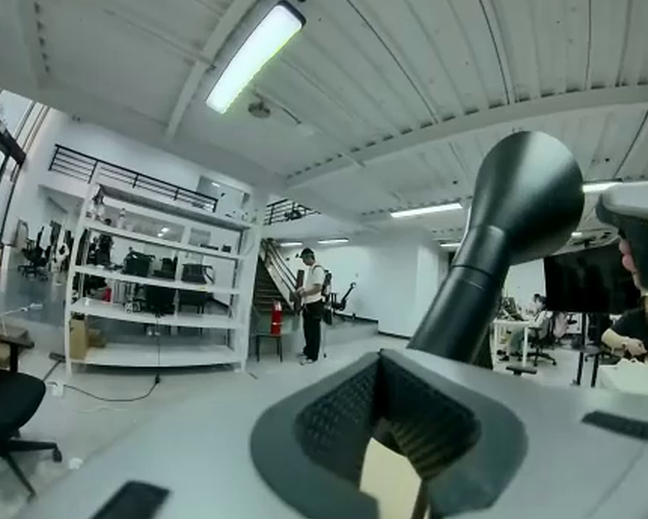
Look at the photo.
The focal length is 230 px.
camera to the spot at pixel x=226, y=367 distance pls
2863 mm
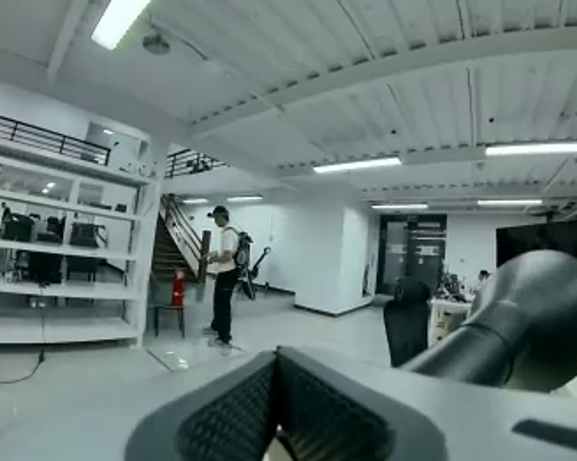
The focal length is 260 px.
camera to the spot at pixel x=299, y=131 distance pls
3459 mm
